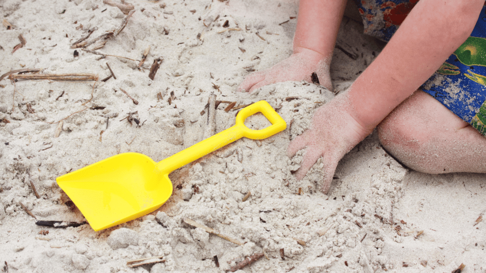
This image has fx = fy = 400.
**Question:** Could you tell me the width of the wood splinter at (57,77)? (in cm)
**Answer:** Somewhere near 1 cm.

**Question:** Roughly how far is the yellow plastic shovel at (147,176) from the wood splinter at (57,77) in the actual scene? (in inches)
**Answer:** Approximately 8 in.

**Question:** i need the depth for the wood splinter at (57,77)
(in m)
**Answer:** Approximately 0.58 m.

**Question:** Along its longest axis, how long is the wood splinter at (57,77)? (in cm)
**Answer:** 13 cm, roughly.

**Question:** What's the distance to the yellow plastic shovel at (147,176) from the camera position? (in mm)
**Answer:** 512 mm or so.

